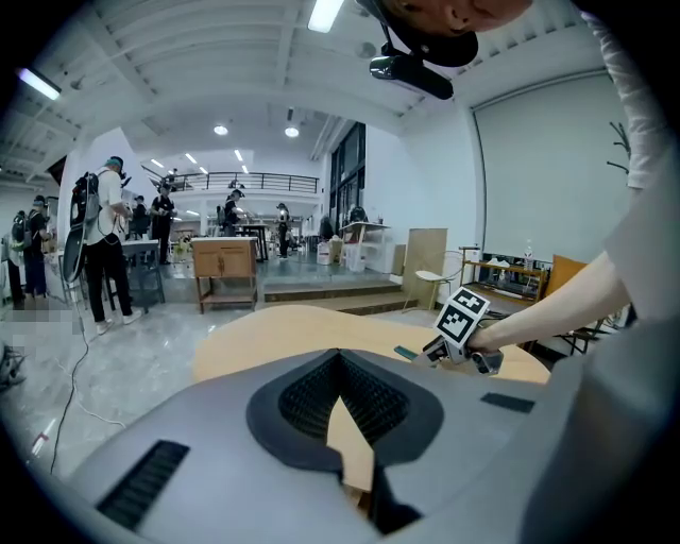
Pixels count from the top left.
Input: Can you see the wooden cabinet?
Output: yes
Input: How far apart, point to point, are the surface at column 386, row 201 and the surface at column 420, row 250? (in m)
Output: ~1.20 m
